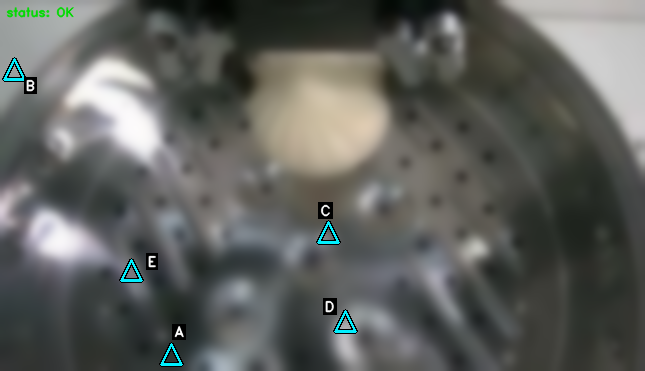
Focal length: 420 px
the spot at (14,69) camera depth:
47.4 centimetres
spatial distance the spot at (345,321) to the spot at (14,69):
48.1 centimetres
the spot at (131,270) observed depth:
23.6 centimetres
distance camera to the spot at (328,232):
25.4 centimetres
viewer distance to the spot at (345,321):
22.1 centimetres
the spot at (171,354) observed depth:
22.2 centimetres
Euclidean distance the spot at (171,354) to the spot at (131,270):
5.3 centimetres
